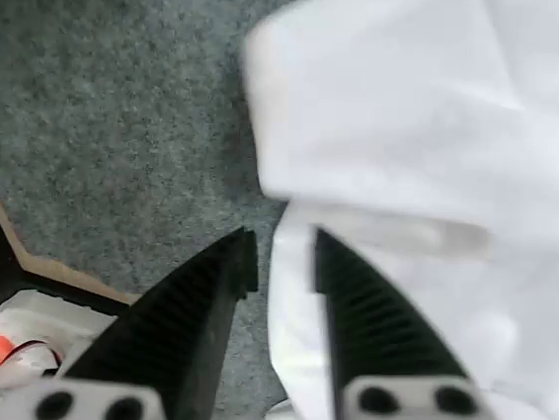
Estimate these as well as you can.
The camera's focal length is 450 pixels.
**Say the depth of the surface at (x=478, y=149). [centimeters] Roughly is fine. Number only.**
19

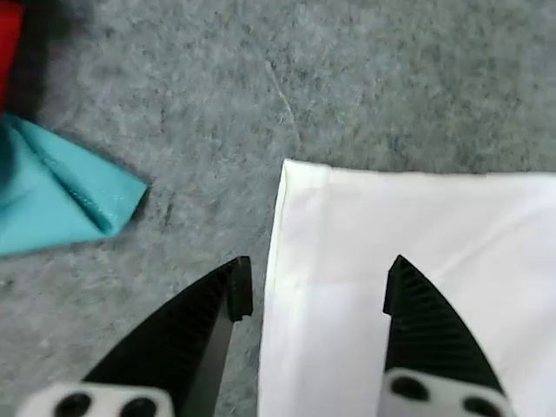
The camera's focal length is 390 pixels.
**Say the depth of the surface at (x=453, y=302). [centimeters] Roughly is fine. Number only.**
18

